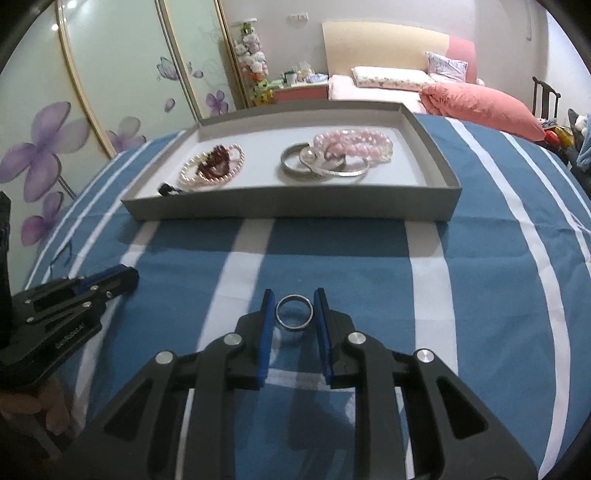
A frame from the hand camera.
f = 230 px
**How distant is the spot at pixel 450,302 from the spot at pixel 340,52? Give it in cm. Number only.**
214.0

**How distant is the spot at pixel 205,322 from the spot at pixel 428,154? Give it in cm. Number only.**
24.2

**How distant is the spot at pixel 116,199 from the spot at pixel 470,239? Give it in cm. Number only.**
45.3

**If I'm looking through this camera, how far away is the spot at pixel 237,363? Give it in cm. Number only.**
6.8

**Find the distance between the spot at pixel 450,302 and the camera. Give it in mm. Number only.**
114

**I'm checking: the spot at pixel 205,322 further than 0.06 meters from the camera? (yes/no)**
Yes

